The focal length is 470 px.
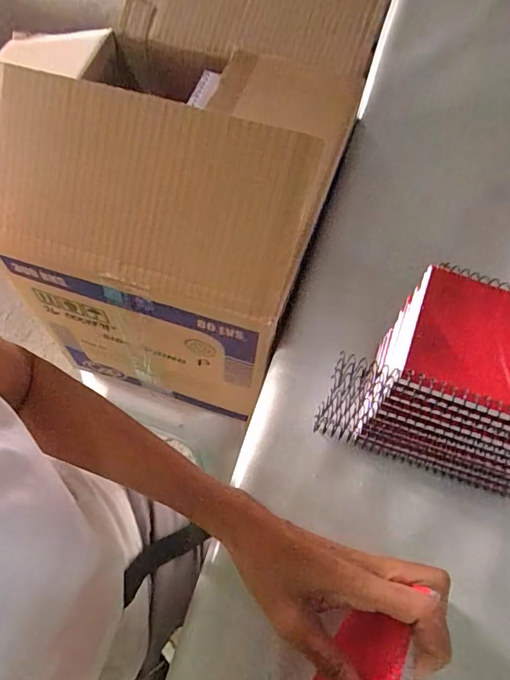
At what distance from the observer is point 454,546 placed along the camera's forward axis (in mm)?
356

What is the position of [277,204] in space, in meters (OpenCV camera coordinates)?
(0.013, -0.100, 0.375)

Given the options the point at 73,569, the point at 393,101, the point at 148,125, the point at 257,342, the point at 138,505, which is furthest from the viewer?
the point at 393,101

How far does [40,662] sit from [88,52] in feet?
2.06

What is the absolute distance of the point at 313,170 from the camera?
14.36 inches

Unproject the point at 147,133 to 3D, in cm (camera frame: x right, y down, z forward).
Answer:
(-8.6, -15.5, 37.0)

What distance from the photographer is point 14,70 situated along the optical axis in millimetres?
374

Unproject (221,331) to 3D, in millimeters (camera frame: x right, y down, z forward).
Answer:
(-34, -6, 419)

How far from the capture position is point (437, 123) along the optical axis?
1.937 ft

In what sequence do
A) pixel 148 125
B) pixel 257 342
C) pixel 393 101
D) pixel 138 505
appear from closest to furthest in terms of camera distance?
1. pixel 148 125
2. pixel 257 342
3. pixel 138 505
4. pixel 393 101

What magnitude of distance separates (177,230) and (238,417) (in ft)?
0.96

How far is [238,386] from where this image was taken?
52.4 centimetres

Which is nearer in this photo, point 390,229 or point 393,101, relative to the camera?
point 390,229

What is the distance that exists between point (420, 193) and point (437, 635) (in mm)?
421

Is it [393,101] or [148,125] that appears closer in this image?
[148,125]

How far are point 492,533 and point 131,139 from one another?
407 mm

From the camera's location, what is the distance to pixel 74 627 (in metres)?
0.26

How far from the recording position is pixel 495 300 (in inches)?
12.70

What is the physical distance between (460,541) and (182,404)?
39.3 cm

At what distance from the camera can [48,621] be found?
235 mm

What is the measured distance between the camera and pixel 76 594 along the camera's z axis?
260 millimetres

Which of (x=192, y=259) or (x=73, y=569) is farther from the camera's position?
(x=192, y=259)

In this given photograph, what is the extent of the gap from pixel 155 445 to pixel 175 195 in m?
0.20
